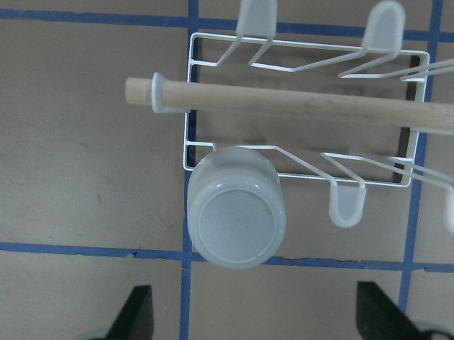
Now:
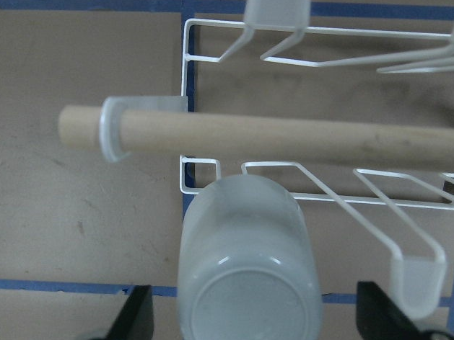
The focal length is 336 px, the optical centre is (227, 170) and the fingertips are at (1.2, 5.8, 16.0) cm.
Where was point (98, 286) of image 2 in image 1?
[111, 250]
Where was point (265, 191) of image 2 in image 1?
[249, 154]
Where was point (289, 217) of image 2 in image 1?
[266, 169]
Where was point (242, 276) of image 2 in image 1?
[232, 194]
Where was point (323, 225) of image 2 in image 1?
[299, 199]
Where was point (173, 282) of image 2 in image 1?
[174, 246]
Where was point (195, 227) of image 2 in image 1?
[200, 173]
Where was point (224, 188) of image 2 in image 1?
[220, 153]
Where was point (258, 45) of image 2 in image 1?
[246, 54]
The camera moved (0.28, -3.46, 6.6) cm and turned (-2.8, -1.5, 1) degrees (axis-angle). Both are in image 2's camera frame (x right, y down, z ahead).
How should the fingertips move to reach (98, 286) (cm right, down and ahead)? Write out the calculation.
Same point in image 1: (111, 250)
Lens distortion: small
Without the rotation = (111, 250) rotated by (2.8, 1.5, -1) degrees = (123, 234)
Parallax in y = 234 − 286 = -52 px
Pixels from centre = 234 − 170 = 64 px
Depth = (focal length × move down − pixels from centre × move ahead) / parallax = (336 × (-3.46) − 64 × 6.6) / (-52) = (-1162.56 − 422.4) / (-52) = -1584.96 / (-52) = 30.5 cm
Right of the camera = (x − centre x) × depth / focal length = (98 − 227) × 30.5 / 336 = -11.7 cm
Down from the camera = (y − centre y) × depth / focal length = (286 − 170) × 30.5 / 336 = 10.5 cm
Offset = (right, down, depth) − fingertips = (-11.7, 10.5, 30.5) − (1.2, 5.8, 16.0) = (-12.9, 4.7, 14.5) cm
Between the fingers? no
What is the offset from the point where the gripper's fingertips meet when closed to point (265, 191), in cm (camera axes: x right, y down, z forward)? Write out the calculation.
Same point in image 1: (249, 154)
Lens distortion: small
Without the rotation = (249, 154) rotated by (2.8, 1.5, -1) degrees = (258, 137)
Parallax in y = 137 − 191 = -54 px
Pixels from centre = 137 − 170 = -33 px
Depth = (focal length × move down − pixels from centre × move ahead) / parallax = (336 × (-3.46) − (-33) × 6.6) / (-54) = (-1162.56 − (-217.8)) / (-54) = -944.76 / (-54) = 17.5 cm
Right of the camera = (x − centre x) × depth / focal length = (265 − 227) × 17.5 / 336 = 2.0 cm
Down from the camera = (y − centre y) × depth / focal length = (191 − 170) × 17.5 / 336 = 1.1 cm
Offset = (right, down, depth) − fingertips = (2.0, 1.1, 17.5) − (1.2, 5.8, 16.0) = (0.8, -4.7, 1.5) cm
Between the fingers? no
